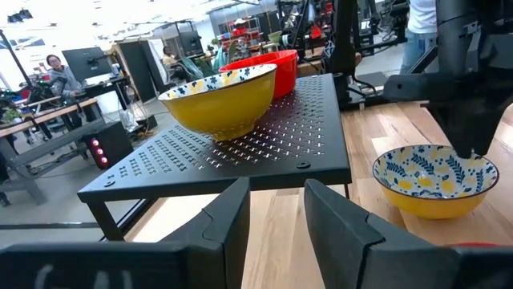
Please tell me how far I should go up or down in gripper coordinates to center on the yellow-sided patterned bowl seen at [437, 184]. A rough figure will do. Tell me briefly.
It's 10 cm down in the gripper's frame.
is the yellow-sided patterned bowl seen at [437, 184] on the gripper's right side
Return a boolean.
True
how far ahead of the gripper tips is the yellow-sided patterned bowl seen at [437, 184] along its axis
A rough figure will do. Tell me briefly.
Approximately 20 cm.
